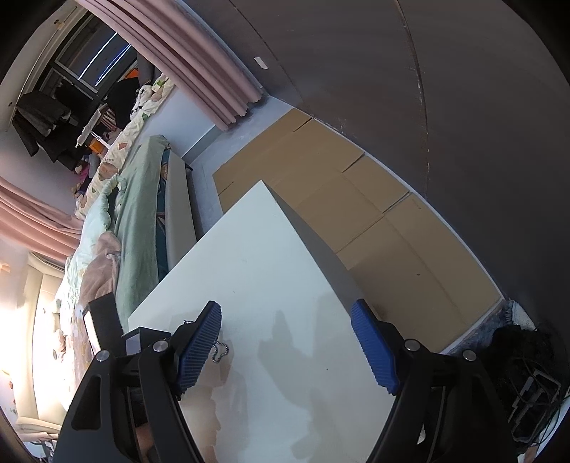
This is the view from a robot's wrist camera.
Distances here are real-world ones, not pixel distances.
How long would a straight line from the spot at pixel (x=307, y=275) to the spot at pixel (x=451, y=300) be?
approximately 20.0 inches
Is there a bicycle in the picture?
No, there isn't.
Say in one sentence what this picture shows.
A tilted view of a room with a glossy white table, flattened brown cardboard on the floor, and a bed with rumpled bedding, with dark gripper fingers at the bottom edge.
Report the depth value at the spot at pixel (x=140, y=191).
approximately 31.3 inches
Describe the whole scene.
The camera looks at a tilted room where a shiny white table stands in front of dark gripper fingers. Brown cardboard lies on the floor beyond the table, next to a large dark panelled surface. On the left are a bed with rumpled bedding, pinkish curtains by a window, and some dark clothes hanging up.
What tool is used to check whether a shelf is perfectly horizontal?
A spirit level.
how far is the spot at pixel (x=407, y=354) from the point seen at (x=107, y=324) in real life
approximately 8.1 inches
